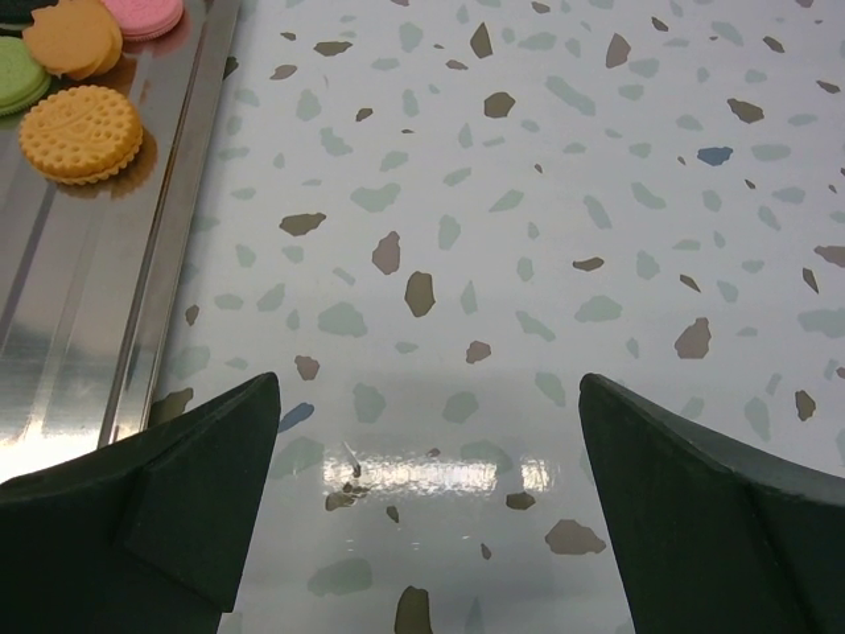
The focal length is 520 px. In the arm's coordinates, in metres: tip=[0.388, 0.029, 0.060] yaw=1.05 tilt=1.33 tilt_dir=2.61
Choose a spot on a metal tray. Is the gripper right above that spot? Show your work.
Metal tray: pixel (93, 254)
Going straight down, the gripper lands at: (422, 430)
Offset right in the picture ≈ -0.137 m
Offset up in the picture ≈ 0.069 m
Picture right, in the arm's axes = (cos(yaw), sin(yaw)) = (cos(1.05), sin(1.05)) = (0.498, 0.867)
Picture up, in the arm's axes = (-sin(yaw), cos(yaw)) = (-0.867, 0.498)
Move = offset right × picture right + offset up × picture up = -0.137 × (0.498, 0.867) + 0.069 × (-0.867, 0.498) = (-0.128, -0.084) m
New position = tip + move = (0.388, 0.029) + (-0.128, -0.084) = (0.260, -0.055) m
Length of the move = √((-0.128)² + (-0.084)²) = 0.153 m
Lined up (within 0.02 m)? 0.153 ≥ 0.02, so no
